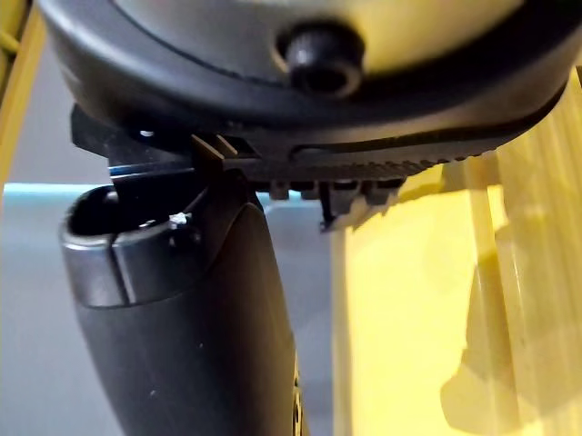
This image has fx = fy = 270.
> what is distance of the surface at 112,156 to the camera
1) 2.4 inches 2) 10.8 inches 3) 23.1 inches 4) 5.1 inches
1
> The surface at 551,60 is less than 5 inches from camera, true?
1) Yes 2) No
1
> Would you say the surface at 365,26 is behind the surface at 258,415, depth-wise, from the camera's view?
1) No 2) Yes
1
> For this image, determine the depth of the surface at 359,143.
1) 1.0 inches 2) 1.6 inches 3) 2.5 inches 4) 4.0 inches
3
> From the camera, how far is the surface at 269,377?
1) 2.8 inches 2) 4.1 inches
1
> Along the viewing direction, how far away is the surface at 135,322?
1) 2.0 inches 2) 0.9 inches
1
